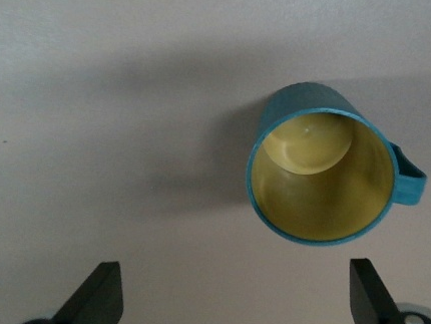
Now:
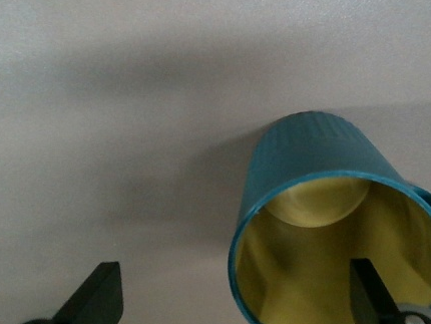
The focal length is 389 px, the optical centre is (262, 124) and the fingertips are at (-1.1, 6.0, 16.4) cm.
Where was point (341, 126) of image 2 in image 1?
[328, 91]
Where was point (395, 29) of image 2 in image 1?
[370, 19]
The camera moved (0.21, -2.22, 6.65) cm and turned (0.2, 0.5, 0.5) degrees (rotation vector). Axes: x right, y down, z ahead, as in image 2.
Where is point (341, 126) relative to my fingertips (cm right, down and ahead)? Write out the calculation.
In image 1: (328, 91)
Lens distortion: small
Corrected for the turn = (328, 91) rotated by (-0.2, -0.5, -0.5) degrees = (324, 92)
Disparity in y = 92 - 126 = -34 px
Pixels from centre = 92 - 124 = -32 px
Depth = (focal length * move down - pixels from centre * move ahead) / disparity = (389 * (-2.22) - (-32) * 6.65) / (-34) = (-863.58 - (-212.8)) / (-34) = -650.78 / (-34) = 19.1 cm
Right of the camera = (x - centre x) * depth / focal length = (341 - 262) * 19.1 / 389 = 3.9 cm
Down from the camera = (y - centre y) * depth / focal length = (126 - 124) * 19.1 / 389 = 0.1 cm
From the fingertips = (right, down, depth) - fingertips = (3.9, 0.1, 19.1) - (-1.1, 6.0, 16.4) = (5.0, -5.9, 2.7) cm
If I closed now, would that point be between the fingertips? no
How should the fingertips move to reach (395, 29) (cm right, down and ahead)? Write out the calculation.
In image 1: (370, 19)
Lens distortion: small
Corrected for the turn = (370, 19) rotated by (-0.2, -0.5, -0.5) degrees = (365, 20)
Disparity in x = 365 - 395 = -30 px
Pixels from centre = 365 - 262 = 103 px
Depth = (focal length * move right - pixels from centre * move ahead) / disparity = (389 * 0.21 - 103 * 6.65) / (-30) = (81.69 - 684.95) / (-30) = -603.26 / (-30) = 20.1 cm
Right of the camera = (x - centre x) * depth / focal length = (395 - 262) * 20.1 / 389 = 6.9 cm
Down from the camera = (y - centre y) * depth / focal length = (29 - 124) * 20.1 / 389 = -4.9 cm
From the fingertips = (right, down, depth) - fingertips = (6.9, -4.9, 20.1) - (-1.1, 6.0, 16.4) = (8.0, -10.9, 3.7) cm
If I closed now, would that point be between the fingertips? no
